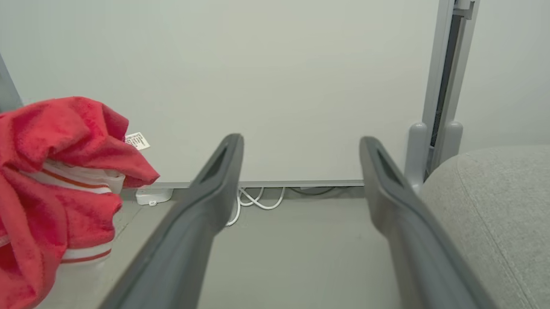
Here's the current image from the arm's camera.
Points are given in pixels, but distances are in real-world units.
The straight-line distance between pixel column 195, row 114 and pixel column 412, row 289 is 69.1 cm.
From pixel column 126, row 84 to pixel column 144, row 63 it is 7.5 cm.
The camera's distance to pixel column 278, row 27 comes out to 57.3 cm.
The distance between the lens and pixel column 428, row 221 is 6.9 cm.
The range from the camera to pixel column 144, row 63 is 65.4 cm.
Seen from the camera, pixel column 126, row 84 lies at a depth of 68.8 cm.
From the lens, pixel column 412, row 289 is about 6.2 cm away.
